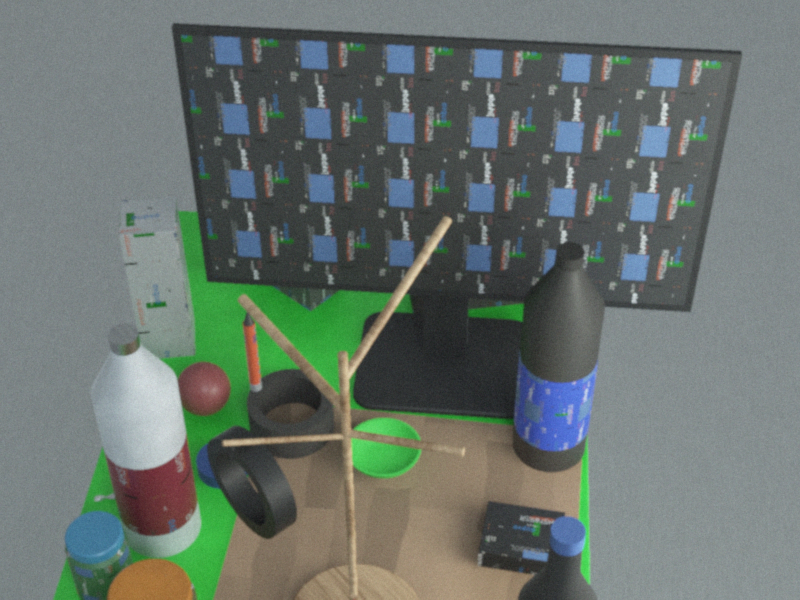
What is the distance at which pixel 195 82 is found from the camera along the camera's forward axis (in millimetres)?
1459

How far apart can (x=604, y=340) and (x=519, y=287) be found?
1.183 m

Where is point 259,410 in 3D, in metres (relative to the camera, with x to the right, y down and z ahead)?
(-0.167, 0.131, 1.612)

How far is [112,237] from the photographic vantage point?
9.857ft

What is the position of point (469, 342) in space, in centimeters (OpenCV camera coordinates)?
(9.0, 5.5, 174.9)

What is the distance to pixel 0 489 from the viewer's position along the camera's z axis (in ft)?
8.181

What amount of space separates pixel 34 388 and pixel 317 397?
119.8 centimetres

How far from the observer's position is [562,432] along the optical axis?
5.099 ft

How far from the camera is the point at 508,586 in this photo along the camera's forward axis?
1488 millimetres

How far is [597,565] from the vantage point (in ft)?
7.766

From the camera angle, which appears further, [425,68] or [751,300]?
[751,300]

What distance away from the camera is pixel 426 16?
365.9cm

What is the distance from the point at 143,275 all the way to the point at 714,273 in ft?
5.277

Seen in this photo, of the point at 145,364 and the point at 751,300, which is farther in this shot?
the point at 751,300

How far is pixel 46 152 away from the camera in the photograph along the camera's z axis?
10.594 ft

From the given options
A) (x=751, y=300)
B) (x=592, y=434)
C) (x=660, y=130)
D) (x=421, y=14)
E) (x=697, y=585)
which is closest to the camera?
(x=660, y=130)

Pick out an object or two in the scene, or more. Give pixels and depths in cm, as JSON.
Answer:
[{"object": "bottle", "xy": [557, 364], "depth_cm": 147.6}]

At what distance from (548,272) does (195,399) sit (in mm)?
468
